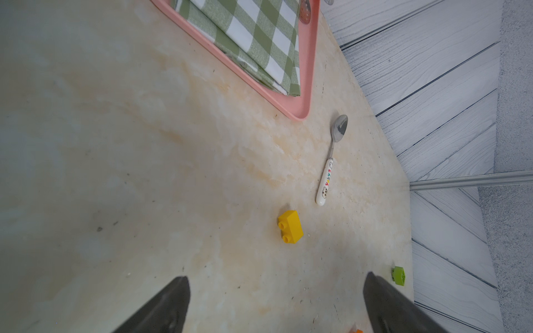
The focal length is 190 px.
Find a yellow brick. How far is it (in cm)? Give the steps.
Position in the image: (291, 227)
Edges: (280, 230), (300, 224)
Size in the image = √((300 − 280)² + (230 − 224)²) = 21 px
True size ≈ 2.6 cm
Depth = focal length × true size ÷ size in the image = 190 × 2.6 ÷ 21 = 23.5 cm
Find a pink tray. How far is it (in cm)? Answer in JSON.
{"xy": [295, 106], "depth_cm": 27.2}
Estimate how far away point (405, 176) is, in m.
0.764
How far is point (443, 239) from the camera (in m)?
0.685
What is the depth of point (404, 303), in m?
0.071
